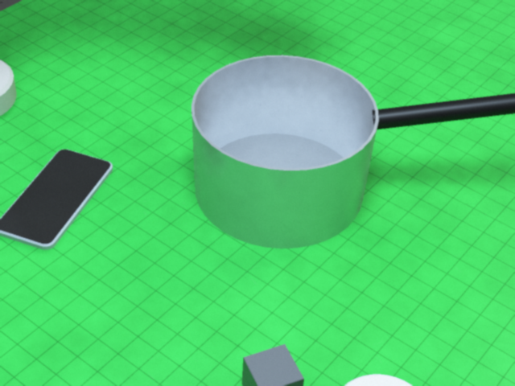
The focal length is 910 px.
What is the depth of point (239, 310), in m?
0.917
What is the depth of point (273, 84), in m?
1.070
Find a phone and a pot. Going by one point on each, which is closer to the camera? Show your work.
Phone: pixel (54, 199), depth ≈ 101.1 cm
Pot: pixel (296, 133), depth ≈ 111.5 cm
Depths: 101.1 < 111.5
Answer: phone
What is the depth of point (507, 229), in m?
1.017
